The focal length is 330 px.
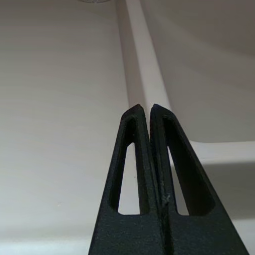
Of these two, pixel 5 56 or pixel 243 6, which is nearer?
pixel 5 56

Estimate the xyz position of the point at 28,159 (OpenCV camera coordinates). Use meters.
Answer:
(-0.081, 0.026, 0.261)

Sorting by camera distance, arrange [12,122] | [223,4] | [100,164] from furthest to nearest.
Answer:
1. [223,4]
2. [12,122]
3. [100,164]

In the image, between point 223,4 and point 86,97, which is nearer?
point 86,97

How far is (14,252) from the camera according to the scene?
0.654 ft

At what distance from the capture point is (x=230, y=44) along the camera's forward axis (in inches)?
18.68

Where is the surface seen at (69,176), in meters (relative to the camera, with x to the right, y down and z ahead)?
(-0.046, 0.038, 0.249)

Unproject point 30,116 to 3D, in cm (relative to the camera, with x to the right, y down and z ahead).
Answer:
(-9.1, -1.0, 30.0)

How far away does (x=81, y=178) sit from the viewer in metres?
0.247

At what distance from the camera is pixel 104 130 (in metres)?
0.289

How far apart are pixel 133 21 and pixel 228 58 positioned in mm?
238

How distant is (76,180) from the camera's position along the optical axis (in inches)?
9.67

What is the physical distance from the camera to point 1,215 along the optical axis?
0.725 feet

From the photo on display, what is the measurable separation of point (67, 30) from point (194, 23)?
0.582 ft

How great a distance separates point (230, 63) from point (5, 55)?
0.307 m

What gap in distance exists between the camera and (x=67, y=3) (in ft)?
1.644

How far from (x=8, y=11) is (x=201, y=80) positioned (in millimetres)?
298

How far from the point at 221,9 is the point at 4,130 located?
0.338 metres

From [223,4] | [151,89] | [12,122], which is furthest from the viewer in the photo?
[223,4]

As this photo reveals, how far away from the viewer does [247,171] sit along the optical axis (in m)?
0.165

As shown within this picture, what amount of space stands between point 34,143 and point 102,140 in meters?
0.058

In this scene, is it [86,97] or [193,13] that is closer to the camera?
[86,97]

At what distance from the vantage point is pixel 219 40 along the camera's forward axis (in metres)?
0.472
